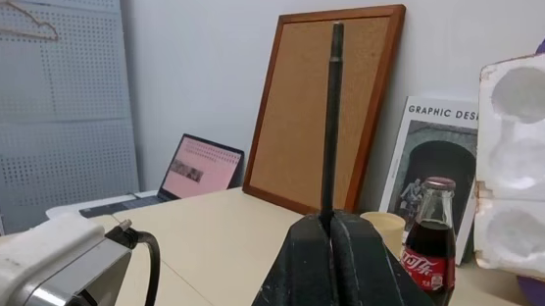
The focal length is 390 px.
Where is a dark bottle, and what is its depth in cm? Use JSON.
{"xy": [426, 259], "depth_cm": 36.1}
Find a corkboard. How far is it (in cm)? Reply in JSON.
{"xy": [283, 176], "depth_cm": 81.2}
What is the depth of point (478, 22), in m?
0.584
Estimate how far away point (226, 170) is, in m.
1.082
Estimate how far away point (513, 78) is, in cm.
45.9
